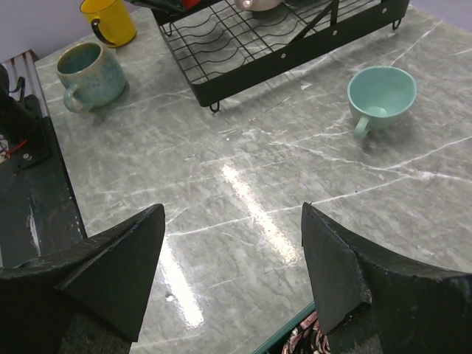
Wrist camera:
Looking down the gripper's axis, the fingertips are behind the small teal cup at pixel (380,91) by 11.2in.
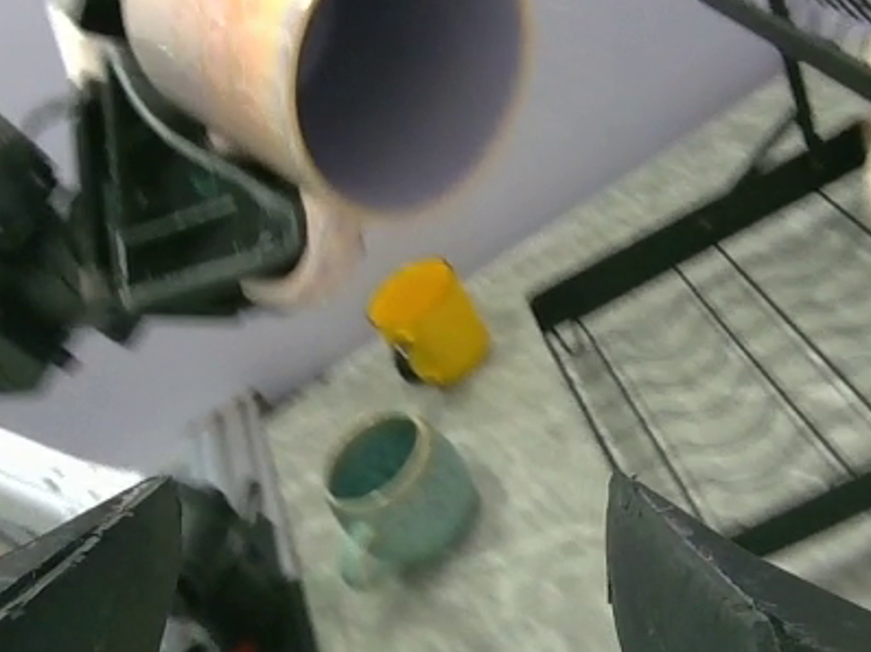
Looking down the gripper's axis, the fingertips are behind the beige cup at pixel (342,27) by 8.2in.
